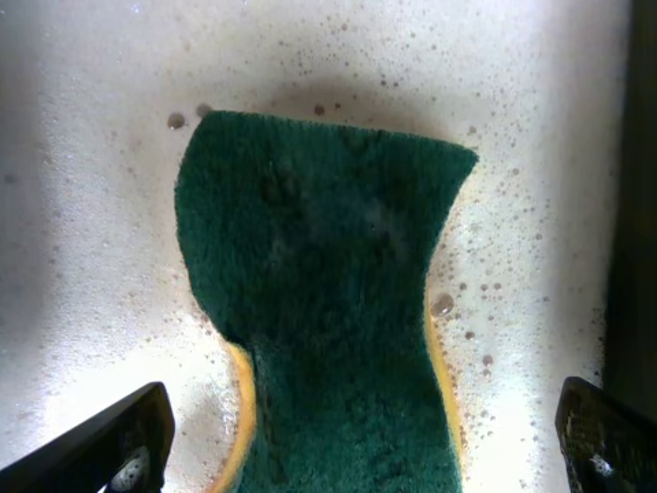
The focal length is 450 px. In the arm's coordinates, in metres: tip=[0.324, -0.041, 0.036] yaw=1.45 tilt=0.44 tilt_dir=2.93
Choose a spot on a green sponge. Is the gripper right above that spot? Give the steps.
Green sponge: pixel (327, 275)
Spot straight below the gripper: (363, 392)
Error right in the image ≈ -0.008 m
Error up in the image ≈ 0.027 m
Image right, in the arm's axes = (cos(yaw), sin(yaw)) = (cos(1.45), sin(1.45)) = (0.121, 0.993)
Image up, in the arm's axes = (-sin(yaw), cos(yaw)) = (-0.993, 0.121)
Move = error right × image right + error up × image up = -0.008 × (0.121, 0.993) + 0.027 × (-0.993, 0.121) = (-0.028, -0.005) m
Goal = tip + move = (0.324, -0.041) + (-0.028, -0.005) = (0.296, -0.046) m
Distance to move = √((-0.028)² + (-0.005)²) = 0.028 m
Lined up (within 0.02 m)? 0.028 ≥ 0.02, so no
